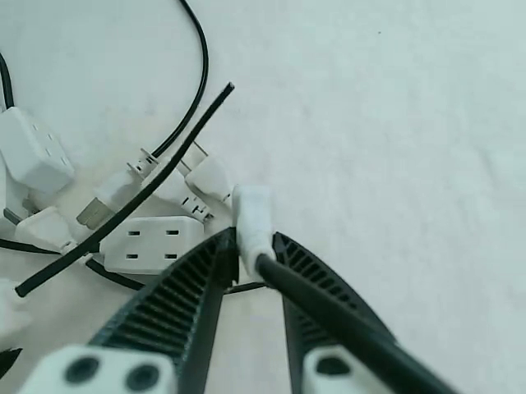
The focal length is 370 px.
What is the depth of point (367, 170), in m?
0.20
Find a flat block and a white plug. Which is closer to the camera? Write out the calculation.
Flat block: at (152, 244), depth ~ 18.6 cm
White plug: at (251, 216), depth ~ 12.7 cm
Comparison: 12.7 < 18.6
Closer: white plug
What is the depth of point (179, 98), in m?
0.23
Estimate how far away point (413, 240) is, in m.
0.19
